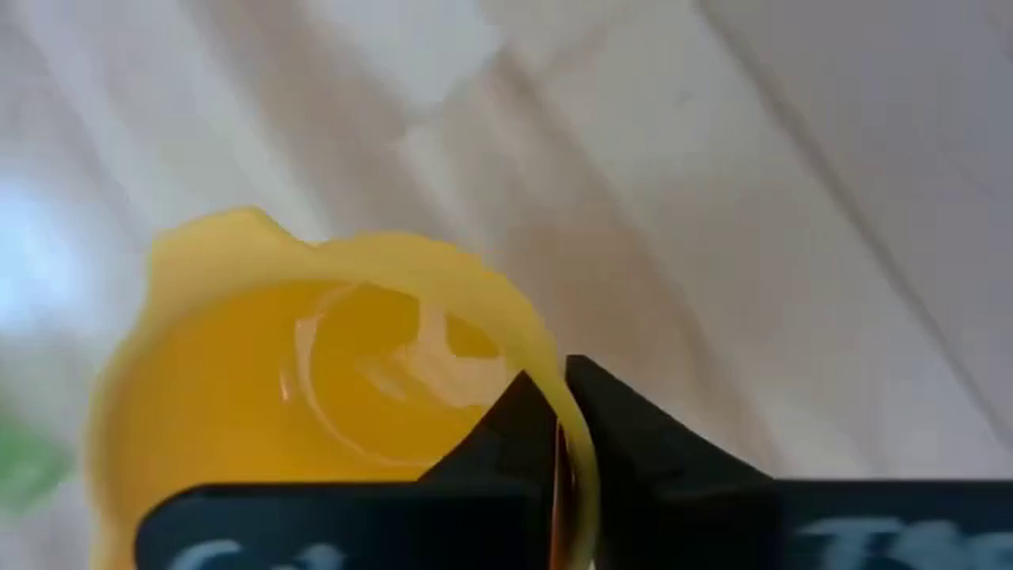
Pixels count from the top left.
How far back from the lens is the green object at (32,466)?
0.239 metres.
